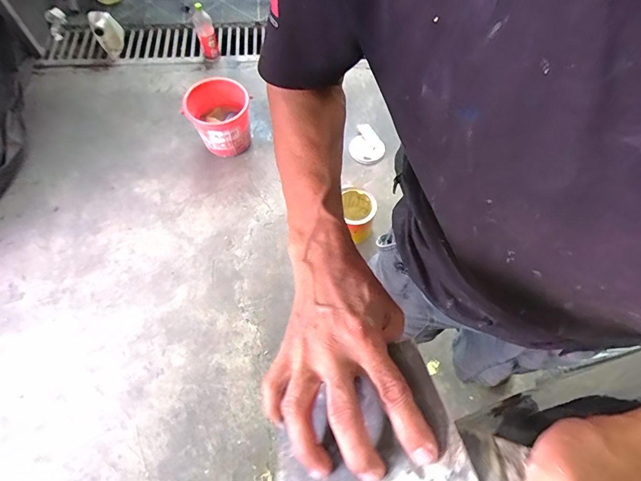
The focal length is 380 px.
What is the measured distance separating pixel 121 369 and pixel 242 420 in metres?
0.421

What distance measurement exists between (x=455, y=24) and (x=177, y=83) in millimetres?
1926

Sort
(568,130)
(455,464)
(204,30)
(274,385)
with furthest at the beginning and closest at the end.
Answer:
(204,30), (274,385), (455,464), (568,130)

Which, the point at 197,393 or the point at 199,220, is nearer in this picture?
the point at 197,393

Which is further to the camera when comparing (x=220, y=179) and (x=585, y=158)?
(x=220, y=179)

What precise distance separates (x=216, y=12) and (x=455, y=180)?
7.624 ft

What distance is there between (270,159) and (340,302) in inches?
53.79

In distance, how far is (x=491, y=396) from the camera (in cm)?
119.5

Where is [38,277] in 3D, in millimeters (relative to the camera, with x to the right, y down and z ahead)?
(-973, 130, 1389)

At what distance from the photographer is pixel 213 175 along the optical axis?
1.563 metres

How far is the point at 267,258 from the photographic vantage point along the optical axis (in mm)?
1399

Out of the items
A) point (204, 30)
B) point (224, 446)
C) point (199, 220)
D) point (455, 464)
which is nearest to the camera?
point (455, 464)

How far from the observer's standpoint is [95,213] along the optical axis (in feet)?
4.918

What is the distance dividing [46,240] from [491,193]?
159.3 cm

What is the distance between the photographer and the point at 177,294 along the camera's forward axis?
4.454 ft

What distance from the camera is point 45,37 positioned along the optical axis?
1922 mm

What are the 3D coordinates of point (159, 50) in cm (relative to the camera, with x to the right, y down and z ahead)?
(-83.9, -99.3, 205.5)

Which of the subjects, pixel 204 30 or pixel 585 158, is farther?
pixel 204 30

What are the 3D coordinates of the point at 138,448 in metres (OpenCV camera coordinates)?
(-0.524, 0.602, 1.142)

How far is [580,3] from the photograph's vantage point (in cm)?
16.3

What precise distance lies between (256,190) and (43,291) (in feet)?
2.660

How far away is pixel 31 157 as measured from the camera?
58.30 inches

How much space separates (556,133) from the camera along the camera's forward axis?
210 millimetres
